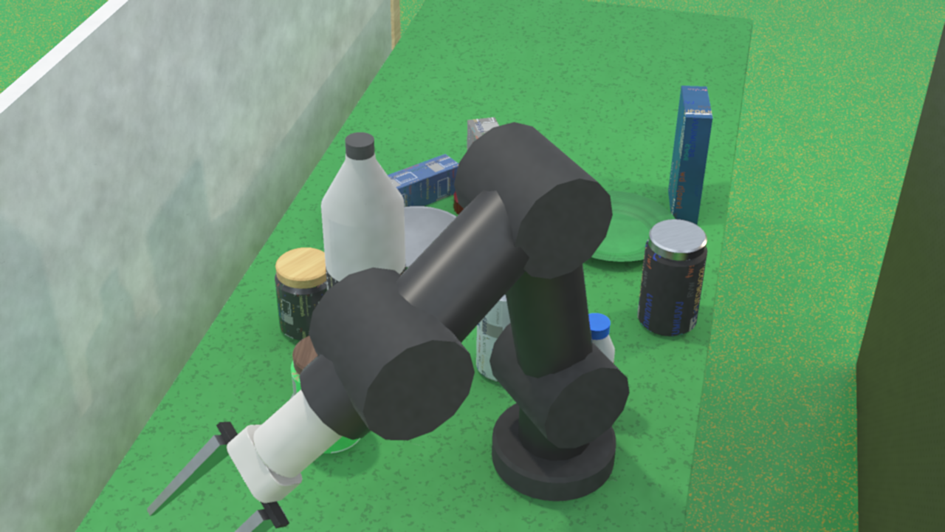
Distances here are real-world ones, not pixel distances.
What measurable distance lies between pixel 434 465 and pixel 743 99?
250.9cm

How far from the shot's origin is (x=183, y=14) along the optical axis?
1.519 m

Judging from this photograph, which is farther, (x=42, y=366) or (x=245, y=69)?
(x=245, y=69)

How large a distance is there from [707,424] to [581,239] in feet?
4.867

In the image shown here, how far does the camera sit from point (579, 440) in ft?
4.077

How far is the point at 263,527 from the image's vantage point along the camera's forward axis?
107.1cm

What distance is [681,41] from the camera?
7.064 feet

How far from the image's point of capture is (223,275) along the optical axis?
1772 millimetres

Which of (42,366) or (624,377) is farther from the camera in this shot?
(42,366)

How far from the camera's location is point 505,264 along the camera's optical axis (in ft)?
3.429

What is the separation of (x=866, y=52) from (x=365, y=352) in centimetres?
323.3

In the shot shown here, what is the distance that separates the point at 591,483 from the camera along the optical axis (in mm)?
1275

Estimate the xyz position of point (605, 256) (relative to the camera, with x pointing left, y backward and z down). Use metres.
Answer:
(-0.175, -1.610, -0.013)

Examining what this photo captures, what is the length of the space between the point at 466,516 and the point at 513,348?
181 mm

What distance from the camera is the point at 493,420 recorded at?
1.376 m

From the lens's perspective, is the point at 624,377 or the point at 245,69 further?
the point at 245,69

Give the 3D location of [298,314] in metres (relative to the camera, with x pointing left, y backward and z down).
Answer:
(0.206, -1.452, 0.057)

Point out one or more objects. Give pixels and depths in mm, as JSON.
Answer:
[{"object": "box", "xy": [689, 153], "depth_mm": 1625}]
